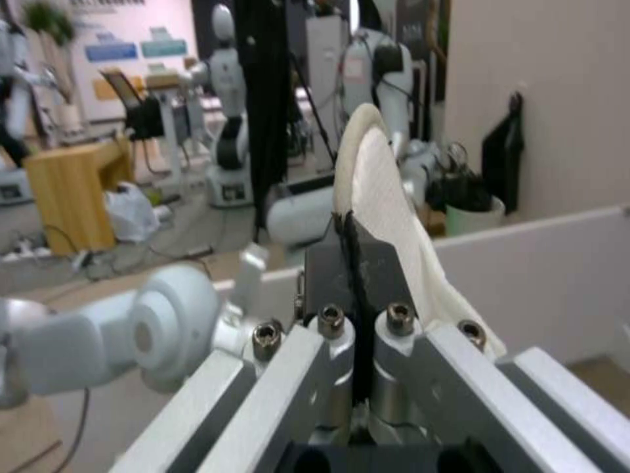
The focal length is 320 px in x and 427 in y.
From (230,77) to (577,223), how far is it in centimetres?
202.1

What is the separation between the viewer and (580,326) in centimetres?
103.6

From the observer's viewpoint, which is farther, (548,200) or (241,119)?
(241,119)

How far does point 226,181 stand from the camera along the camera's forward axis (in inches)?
86.52

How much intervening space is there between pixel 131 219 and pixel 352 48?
1.481 meters

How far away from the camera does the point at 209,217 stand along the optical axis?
213.7cm

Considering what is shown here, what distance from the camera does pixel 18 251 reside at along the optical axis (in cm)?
192.8

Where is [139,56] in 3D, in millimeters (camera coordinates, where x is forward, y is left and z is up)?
(4972, 2744, 2119)

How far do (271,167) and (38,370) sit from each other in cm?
157.6

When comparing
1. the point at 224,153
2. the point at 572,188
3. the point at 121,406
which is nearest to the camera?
the point at 121,406

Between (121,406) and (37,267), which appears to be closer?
(121,406)

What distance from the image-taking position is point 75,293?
1485mm

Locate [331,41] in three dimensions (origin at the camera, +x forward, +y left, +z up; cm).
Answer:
(238.4, -11.7, 109.7)

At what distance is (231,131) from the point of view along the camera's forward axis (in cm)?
221.2

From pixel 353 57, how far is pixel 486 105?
3.208 ft

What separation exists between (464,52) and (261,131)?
1.222m

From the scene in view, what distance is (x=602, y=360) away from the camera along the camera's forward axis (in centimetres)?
108.0

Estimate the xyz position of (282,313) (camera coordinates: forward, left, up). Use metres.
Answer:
(0.807, 0.083, -0.143)

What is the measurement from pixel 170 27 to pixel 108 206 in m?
4.022

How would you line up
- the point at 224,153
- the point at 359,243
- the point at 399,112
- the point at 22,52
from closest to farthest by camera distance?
the point at 359,243 < the point at 399,112 < the point at 224,153 < the point at 22,52

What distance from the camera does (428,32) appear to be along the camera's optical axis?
224.4 centimetres

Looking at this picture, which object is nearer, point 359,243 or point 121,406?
point 359,243

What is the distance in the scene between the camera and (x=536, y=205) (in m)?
1.476
